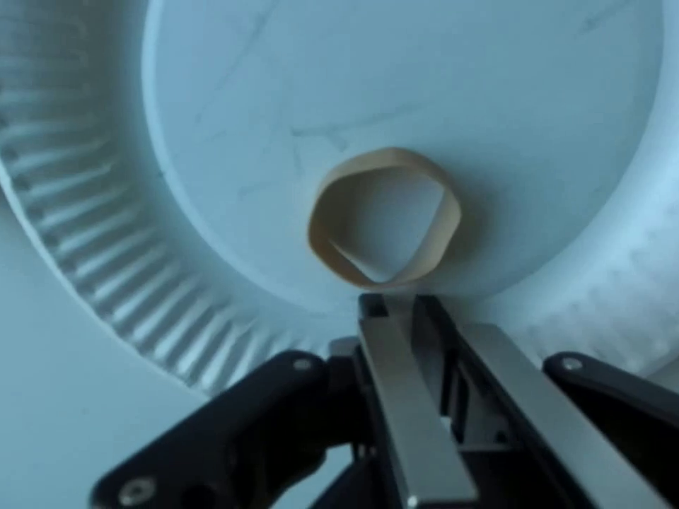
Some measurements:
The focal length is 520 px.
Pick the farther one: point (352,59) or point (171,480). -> Point (352,59)
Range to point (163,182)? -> About 15.5 cm
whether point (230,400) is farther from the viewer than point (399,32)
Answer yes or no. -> No
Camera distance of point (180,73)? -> About 14.2 cm
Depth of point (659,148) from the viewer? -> About 15.1 cm
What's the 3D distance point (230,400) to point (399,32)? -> About 10.1 cm
